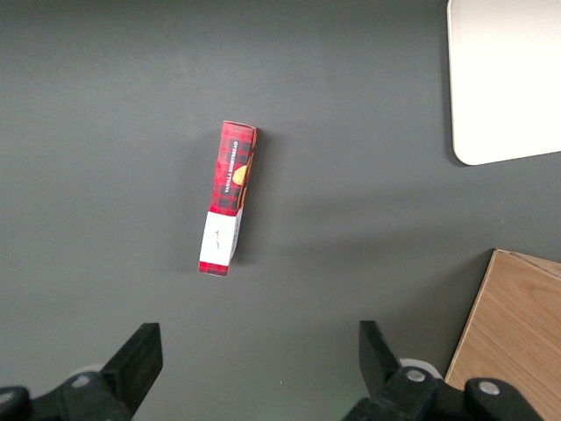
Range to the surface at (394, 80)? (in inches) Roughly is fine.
20 inches
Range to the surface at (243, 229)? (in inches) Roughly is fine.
22 inches
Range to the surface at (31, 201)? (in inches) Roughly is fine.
22 inches
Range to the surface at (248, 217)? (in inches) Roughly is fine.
22 inches
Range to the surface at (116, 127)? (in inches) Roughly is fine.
21 inches
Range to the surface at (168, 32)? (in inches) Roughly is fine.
19 inches
